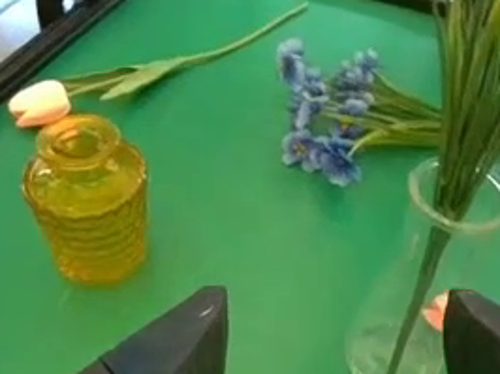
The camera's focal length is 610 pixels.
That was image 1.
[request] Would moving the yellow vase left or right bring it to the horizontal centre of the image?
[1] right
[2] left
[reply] 1
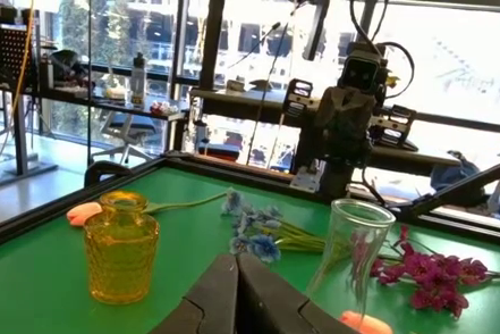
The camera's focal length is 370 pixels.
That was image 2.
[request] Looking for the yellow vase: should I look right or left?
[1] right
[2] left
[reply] 2
